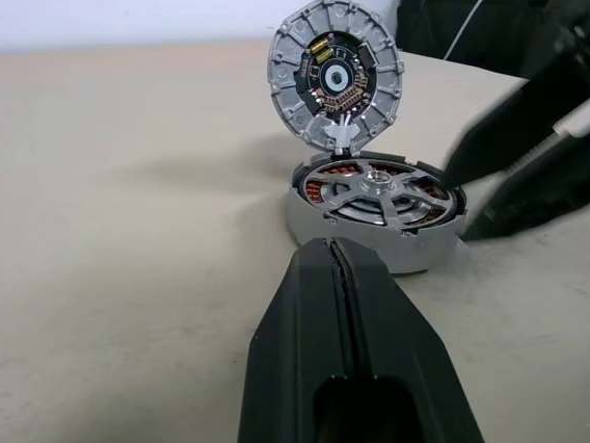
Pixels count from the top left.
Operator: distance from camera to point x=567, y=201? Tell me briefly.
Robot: From the lens, point x=567, y=201 is about 0.14 m away.
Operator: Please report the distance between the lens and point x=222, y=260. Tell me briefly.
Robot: The depth of point x=222, y=260 is 0.19 m.
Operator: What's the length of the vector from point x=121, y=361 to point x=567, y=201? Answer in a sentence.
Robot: The vector from point x=121, y=361 to point x=567, y=201 has a length of 0.17 m.
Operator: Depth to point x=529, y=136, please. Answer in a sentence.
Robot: The distance from the camera to point x=529, y=136 comes out to 0.17 m.
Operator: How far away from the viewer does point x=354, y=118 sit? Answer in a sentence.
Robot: In this image, the depth of point x=354, y=118 is roughly 0.25 m.
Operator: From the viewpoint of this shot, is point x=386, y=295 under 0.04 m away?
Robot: Nope.
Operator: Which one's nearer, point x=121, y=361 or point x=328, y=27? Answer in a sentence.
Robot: Between point x=121, y=361 and point x=328, y=27, the one more in the foreground is point x=121, y=361.
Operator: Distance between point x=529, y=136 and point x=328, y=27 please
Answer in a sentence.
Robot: A string stretched from point x=529, y=136 to point x=328, y=27 would measure 0.13 m.
